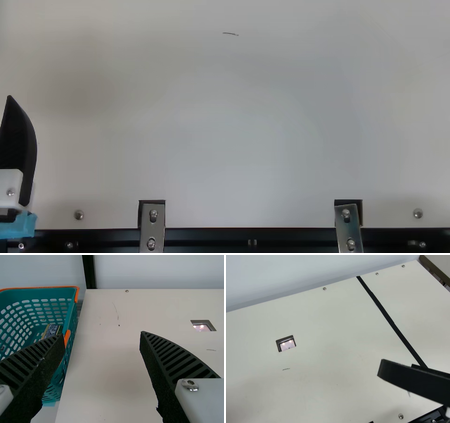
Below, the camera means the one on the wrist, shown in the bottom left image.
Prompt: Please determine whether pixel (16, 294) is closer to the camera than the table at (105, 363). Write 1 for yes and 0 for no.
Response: 0

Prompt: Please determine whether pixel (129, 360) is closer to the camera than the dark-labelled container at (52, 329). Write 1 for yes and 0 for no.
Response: 1

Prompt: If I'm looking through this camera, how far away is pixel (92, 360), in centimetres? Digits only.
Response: 34.6

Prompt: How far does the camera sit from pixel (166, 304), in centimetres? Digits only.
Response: 50.2

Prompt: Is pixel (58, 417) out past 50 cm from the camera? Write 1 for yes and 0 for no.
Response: 0

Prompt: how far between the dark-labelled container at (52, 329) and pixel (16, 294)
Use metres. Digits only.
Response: 0.174

